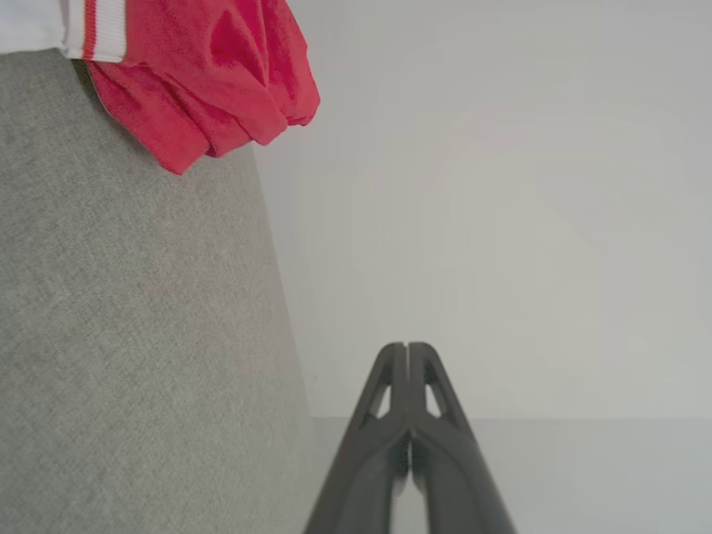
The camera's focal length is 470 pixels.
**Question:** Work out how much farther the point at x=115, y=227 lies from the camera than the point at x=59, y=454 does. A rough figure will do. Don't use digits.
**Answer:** Three centimetres

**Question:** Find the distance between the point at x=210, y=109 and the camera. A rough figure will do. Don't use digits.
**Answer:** Twenty-two centimetres

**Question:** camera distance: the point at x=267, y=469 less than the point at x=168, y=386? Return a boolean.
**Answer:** False

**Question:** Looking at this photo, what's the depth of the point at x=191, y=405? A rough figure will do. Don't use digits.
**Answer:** Twenty-six centimetres

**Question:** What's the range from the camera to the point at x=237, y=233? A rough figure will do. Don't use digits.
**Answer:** Thirty-three centimetres

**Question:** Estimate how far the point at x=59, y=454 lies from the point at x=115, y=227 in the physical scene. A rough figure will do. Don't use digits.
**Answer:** Nine centimetres

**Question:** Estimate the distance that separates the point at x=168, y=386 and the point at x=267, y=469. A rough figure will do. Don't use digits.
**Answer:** Sixteen centimetres

